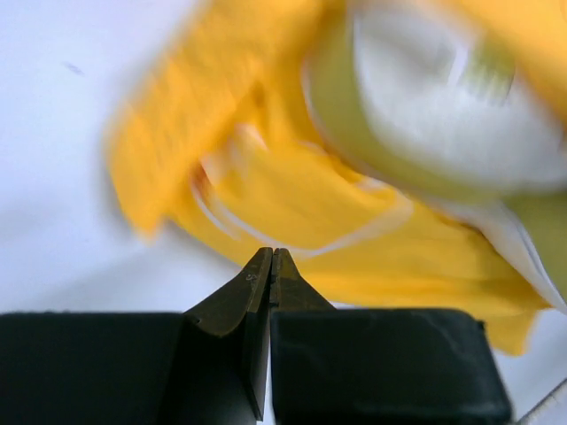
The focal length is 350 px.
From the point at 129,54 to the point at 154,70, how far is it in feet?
0.067

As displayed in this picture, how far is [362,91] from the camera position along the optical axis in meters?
0.212

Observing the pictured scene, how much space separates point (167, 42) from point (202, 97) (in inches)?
2.83

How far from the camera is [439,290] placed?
0.984 ft

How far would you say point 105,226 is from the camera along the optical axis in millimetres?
262

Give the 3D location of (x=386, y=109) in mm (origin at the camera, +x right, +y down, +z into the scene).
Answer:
(62, -67, 213)

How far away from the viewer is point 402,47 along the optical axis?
203 mm

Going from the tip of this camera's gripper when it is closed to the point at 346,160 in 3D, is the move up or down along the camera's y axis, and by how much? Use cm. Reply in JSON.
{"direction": "up", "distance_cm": 5.7}

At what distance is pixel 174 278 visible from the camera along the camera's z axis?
0.281 meters

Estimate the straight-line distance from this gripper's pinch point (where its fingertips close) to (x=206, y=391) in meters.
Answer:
0.100

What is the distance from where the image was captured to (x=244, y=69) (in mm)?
225

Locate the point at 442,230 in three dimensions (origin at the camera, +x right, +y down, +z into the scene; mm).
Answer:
(127, 11, 279)

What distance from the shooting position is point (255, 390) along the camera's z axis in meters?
0.078

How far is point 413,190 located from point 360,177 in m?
0.040

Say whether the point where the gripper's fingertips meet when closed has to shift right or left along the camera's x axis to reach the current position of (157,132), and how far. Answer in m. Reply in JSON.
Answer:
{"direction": "left", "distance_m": 0.085}

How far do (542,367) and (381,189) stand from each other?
1.213 ft

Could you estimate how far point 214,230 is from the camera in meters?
0.260

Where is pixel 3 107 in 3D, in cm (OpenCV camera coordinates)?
(-19.5, -7.6, 23.7)

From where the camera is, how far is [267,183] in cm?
24.5

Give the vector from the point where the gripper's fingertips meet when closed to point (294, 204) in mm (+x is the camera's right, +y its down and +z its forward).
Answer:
(12, -26, 101)

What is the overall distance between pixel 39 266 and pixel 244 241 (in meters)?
0.151

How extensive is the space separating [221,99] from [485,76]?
0.165m
